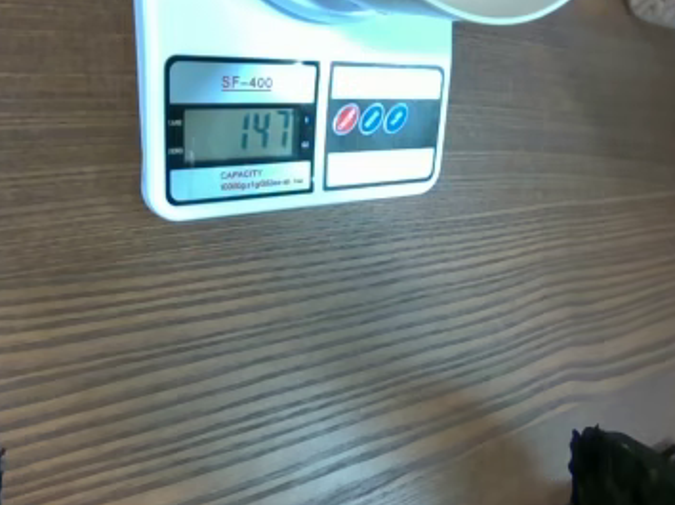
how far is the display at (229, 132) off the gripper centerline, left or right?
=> left by 2.7cm
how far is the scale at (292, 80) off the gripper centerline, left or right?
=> left by 0.3cm
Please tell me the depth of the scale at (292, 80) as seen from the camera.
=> 25.1cm
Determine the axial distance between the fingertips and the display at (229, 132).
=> 16.4cm
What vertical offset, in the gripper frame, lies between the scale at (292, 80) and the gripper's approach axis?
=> up by 1.9cm
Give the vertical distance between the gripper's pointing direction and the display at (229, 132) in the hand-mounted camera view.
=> up by 0.3cm
